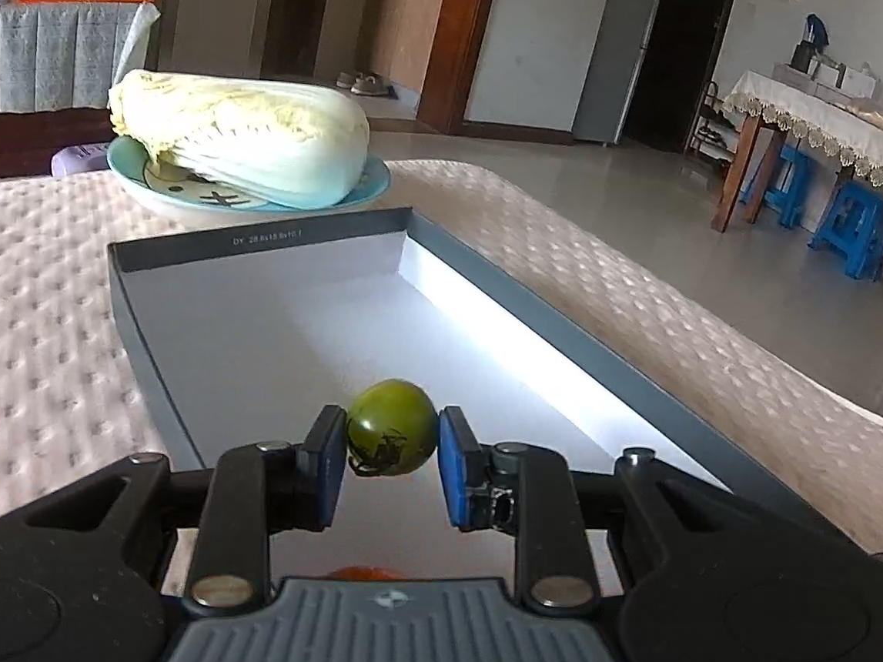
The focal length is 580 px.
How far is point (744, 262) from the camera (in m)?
2.208
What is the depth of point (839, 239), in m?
2.655
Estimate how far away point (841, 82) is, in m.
2.753
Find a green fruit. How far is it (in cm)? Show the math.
Location: (393, 419)
Opposite edges: (392, 379), (392, 475)
Size in the image = 475 − 379 = 96 px
True size ≈ 2.6 cm
Distance = focal length × true size ÷ size in the image = 580 × 2.6 ÷ 96 = 15.7 cm
